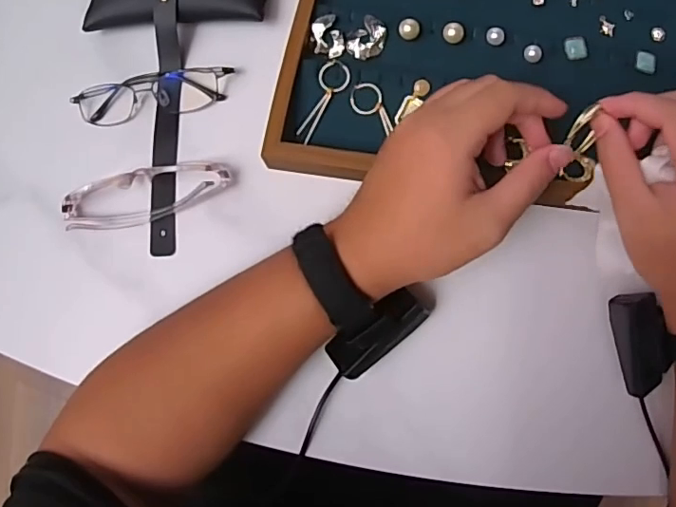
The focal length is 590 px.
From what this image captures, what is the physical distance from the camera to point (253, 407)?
13.78 inches

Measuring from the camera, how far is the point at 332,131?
0.412 meters

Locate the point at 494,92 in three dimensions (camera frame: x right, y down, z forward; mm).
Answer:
(86, -90, 308)

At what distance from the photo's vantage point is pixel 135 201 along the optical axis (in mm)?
425

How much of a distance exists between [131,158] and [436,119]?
9.73 inches

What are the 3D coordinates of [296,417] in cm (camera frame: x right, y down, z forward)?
(-3.3, 11.3, 39.5)

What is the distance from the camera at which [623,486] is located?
372mm

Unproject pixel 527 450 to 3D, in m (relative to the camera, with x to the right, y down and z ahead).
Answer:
(0.124, 0.140, 0.375)

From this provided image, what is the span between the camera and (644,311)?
336mm

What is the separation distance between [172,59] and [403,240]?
250mm

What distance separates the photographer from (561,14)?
407 millimetres

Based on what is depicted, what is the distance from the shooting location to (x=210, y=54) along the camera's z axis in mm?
439

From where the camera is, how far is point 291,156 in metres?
0.402

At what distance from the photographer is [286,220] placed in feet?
1.369
